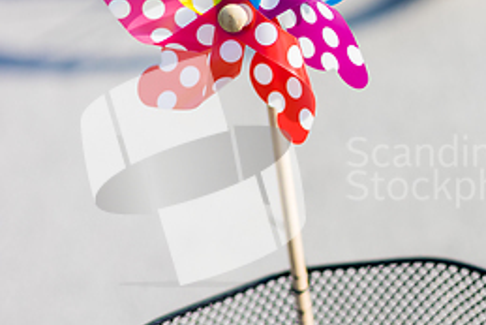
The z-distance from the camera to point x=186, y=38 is 104 cm.
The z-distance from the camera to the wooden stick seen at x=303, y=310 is 115 cm.
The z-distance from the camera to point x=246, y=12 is 101 cm.
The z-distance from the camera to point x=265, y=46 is 102 cm.
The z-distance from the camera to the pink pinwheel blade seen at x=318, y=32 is 104 cm.
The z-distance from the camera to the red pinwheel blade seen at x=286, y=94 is 104 cm.
